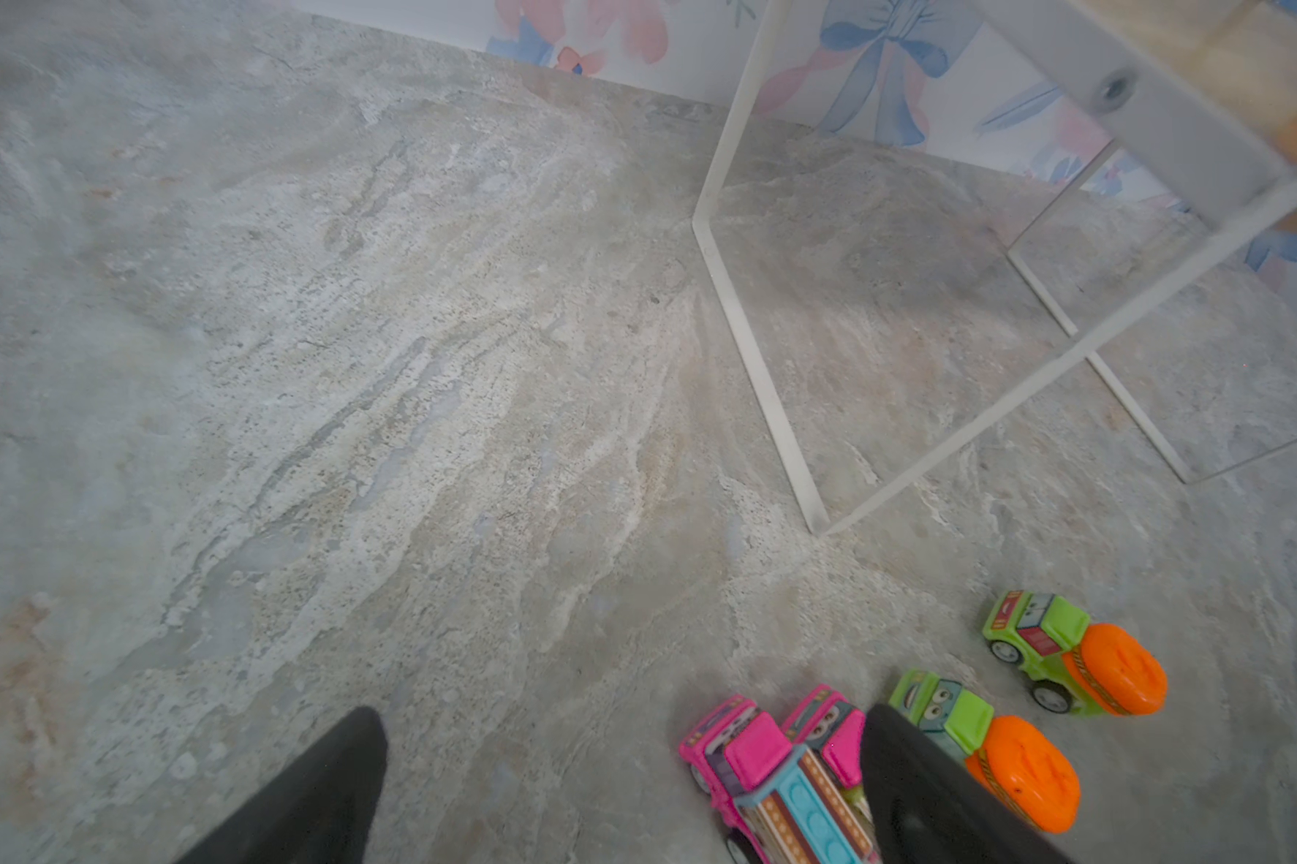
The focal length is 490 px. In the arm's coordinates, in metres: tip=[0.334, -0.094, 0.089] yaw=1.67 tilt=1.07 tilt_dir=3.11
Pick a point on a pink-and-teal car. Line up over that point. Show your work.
Pink-and-teal car: pixel (798, 832)
Going straight down, the gripper lands at: (566, 760)
Error right in the image ≈ 0.061 m
Error up in the image ≈ -0.018 m
Image right, in the arm's axes = (cos(yaw), sin(yaw)) = (cos(1.67), sin(1.67)) = (-0.099, 0.995)
Image up, in the arm's axes = (-sin(yaw), cos(yaw)) = (-0.995, -0.099)
Move = error right × image right + error up × image up = 0.061 × (-0.099, 0.995) + (-0.018) × (-0.995, -0.099) = (0.012, 0.062) m
New position = tip + move = (0.334, -0.094) + (0.012, 0.062) = (0.346, -0.032) m
Distance to move = √(0.012² + 0.062²) = 0.063 m
Lined up before the move (within 0.02 m)? 0.063 ≥ 0.02, so no
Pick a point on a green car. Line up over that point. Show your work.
Green car: pixel (953, 717)
Going straight down, the gripper lands at: (566, 760)
Error right in the image ≈ 0.130 m
Error up in the image ≈ 0.010 m
Image right, in the arm's axes = (cos(yaw), sin(yaw)) = (cos(1.67), sin(1.67)) = (-0.099, 0.995)
Image up, in the arm's axes = (-sin(yaw), cos(yaw)) = (-0.995, -0.099)
Move = error right × image right + error up × image up = 0.130 × (-0.099, 0.995) + 0.010 × (-0.995, -0.099) = (-0.023, 0.128) m
New position = tip + move = (0.334, -0.094) + (-0.023, 0.128) = (0.311, 0.034) m
Distance to move = √((-0.023)² + 0.128²) = 0.130 m
Lined up before the move (within 0.02 m)? 0.130 ≥ 0.02, so no
